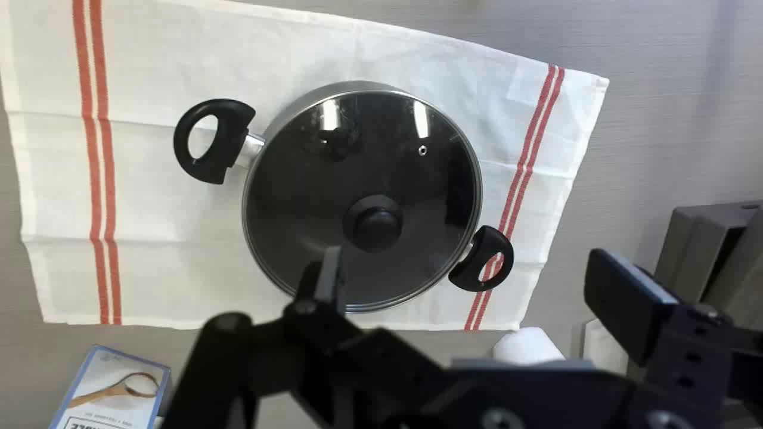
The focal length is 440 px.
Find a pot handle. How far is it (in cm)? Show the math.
Position in the image: (234, 114)
Edge pixels: (193, 176), (223, 99)
Size in pixels = √((223 - 193)² + (176 - 99)²) = 83 px
Real size ≈ 7.6 cm
Distance = focal length × real size / size in pixels = 440 × 7.6 / 83 = 40.3 cm
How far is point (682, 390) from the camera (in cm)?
8.3
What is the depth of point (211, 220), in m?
0.534
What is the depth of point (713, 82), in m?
0.590
